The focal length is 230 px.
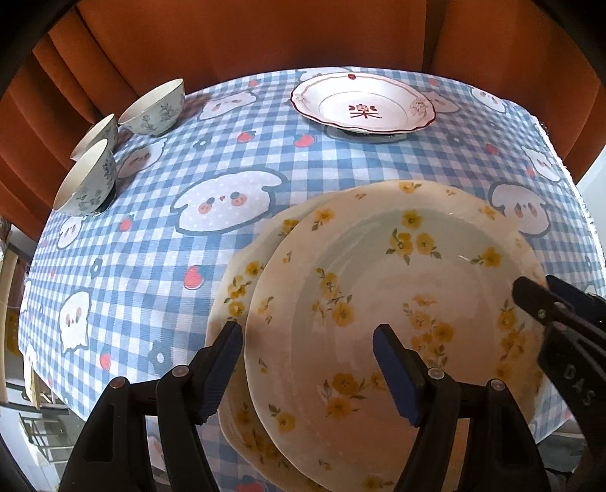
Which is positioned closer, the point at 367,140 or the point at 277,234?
the point at 277,234

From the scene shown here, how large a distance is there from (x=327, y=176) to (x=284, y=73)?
29.7cm

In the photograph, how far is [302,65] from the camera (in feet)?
1.059

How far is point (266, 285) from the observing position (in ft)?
0.379

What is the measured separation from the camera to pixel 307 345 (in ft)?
0.373

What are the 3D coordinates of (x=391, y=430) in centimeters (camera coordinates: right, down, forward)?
(4.8, 9.4, 10.1)

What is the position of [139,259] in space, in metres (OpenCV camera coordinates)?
(-0.171, -0.005, 0.196)

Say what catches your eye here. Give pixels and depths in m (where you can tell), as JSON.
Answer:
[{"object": "red-rimmed white plate", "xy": [363, 101], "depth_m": 0.254}, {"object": "orange curtain", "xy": [264, 34]}]

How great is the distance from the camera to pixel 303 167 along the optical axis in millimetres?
217

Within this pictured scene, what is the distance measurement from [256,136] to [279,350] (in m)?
0.248

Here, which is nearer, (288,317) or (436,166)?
(288,317)

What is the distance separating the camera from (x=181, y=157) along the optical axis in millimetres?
254

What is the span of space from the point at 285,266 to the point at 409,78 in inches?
16.78

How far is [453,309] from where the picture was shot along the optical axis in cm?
12.9

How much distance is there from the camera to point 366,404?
11.1cm

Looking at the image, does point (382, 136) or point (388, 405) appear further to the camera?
point (382, 136)

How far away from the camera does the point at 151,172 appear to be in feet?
0.826

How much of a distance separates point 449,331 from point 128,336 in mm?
263
